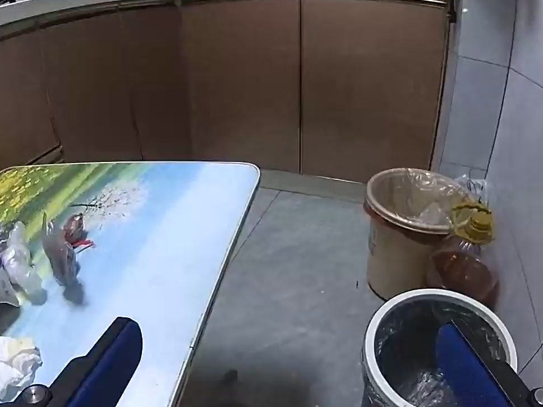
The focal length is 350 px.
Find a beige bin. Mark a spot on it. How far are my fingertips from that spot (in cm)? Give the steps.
Where the fingertips would meet: at (292, 318), depth ≈ 12.9 cm
Beige bin: at (408, 206), depth ≈ 87.9 cm
Forward = object depth − fingertip depth = 87.9 − 12.9 = 75.0 cm
Right of the fingertips ≈ 31.3 cm
Down from the fingertips ≈ -8.1 cm
Total distance = √(forward² + right² + down²) = √(75.0² + 31.3² + (-8.1)²) = 81.7 cm
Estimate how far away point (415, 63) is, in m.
0.907
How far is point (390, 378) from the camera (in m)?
0.574
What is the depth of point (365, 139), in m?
1.098
